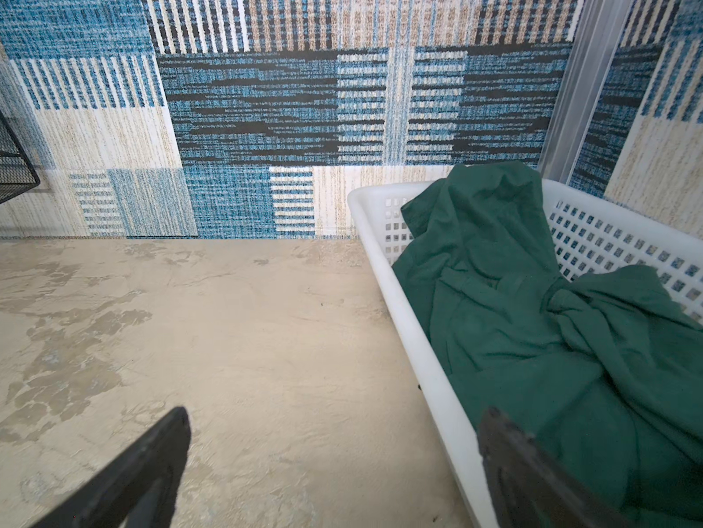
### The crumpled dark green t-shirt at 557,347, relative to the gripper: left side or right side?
right

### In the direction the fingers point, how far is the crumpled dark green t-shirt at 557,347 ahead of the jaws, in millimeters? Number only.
124

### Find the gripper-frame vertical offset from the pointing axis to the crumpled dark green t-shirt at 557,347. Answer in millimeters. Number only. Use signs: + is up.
-82

